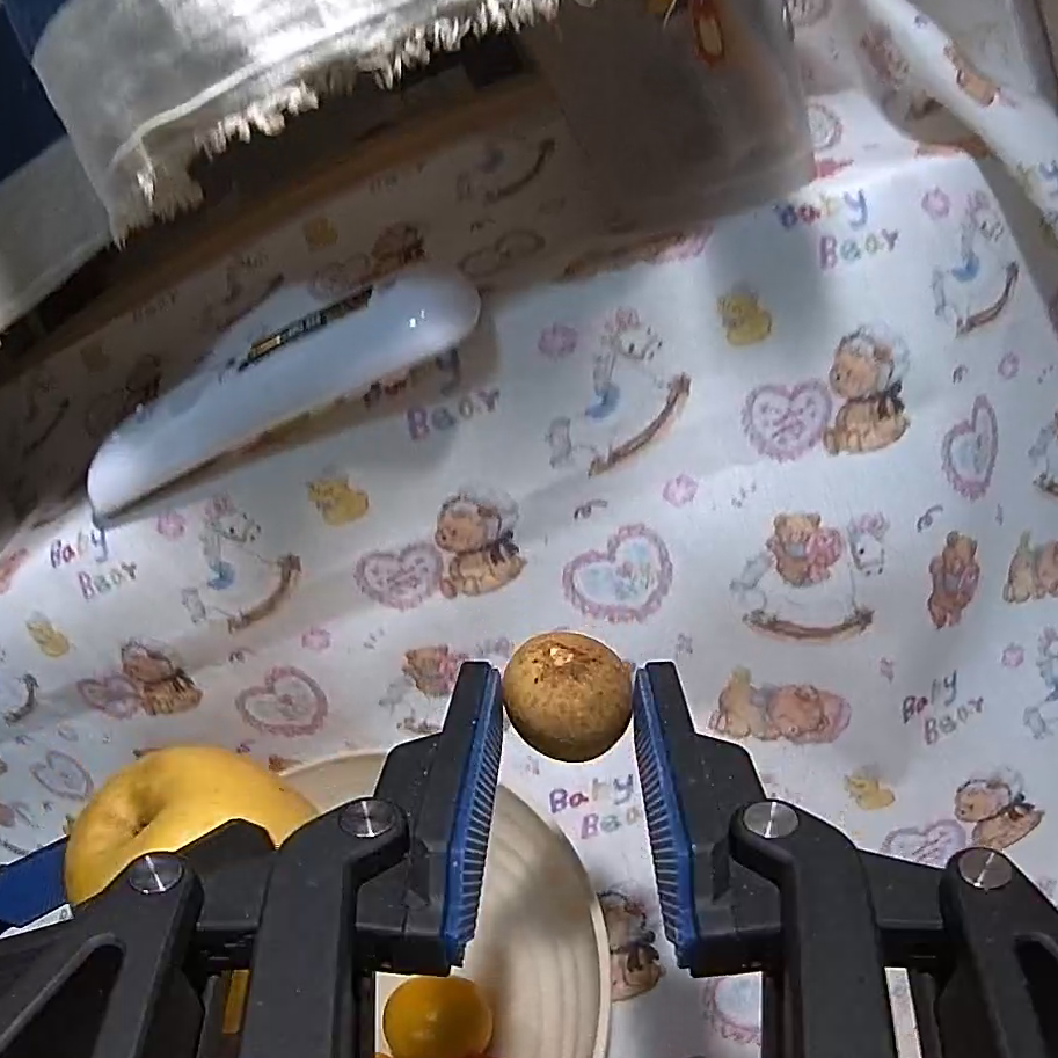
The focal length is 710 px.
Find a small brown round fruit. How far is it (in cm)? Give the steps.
Pixel: (568, 694)
Edge pixels: (567, 630), (567, 763)
Span in pixels = 763 − 630 = 133 px
Actual span ≈ 2.4 cm
Depth = focal length × actual span / span in pixels = 710 × 2.4 / 133 = 12.8 cm
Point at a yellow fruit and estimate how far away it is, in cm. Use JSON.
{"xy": [174, 814], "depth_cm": 15.2}
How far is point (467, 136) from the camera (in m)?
0.285
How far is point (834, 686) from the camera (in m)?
0.221
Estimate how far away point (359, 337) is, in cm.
17.4
